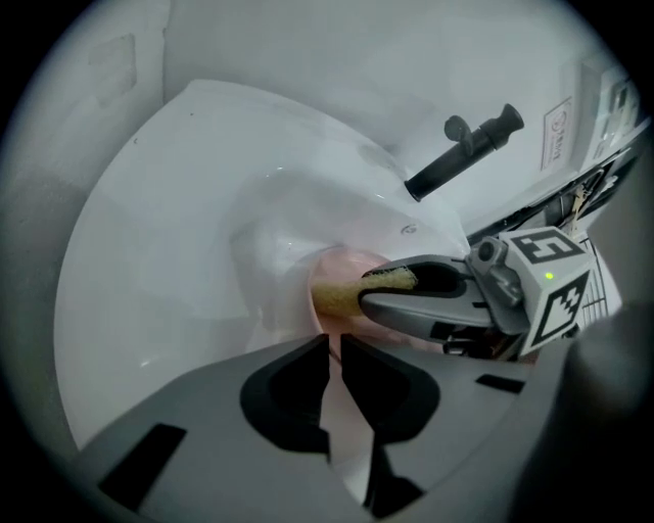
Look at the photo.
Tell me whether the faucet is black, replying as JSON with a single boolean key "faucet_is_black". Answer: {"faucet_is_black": true}
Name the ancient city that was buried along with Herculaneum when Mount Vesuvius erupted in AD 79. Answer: Pompeii
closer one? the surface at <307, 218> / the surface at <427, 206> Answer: surface at <307, 218>
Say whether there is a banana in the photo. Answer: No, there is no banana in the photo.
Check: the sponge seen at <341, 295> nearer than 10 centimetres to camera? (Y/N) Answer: N
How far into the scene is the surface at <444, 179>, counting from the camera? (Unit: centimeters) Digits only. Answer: 19.3
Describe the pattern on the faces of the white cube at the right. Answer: Black-and-white square marker patterns
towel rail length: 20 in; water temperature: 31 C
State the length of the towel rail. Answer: The towel rail is 20 inches long.
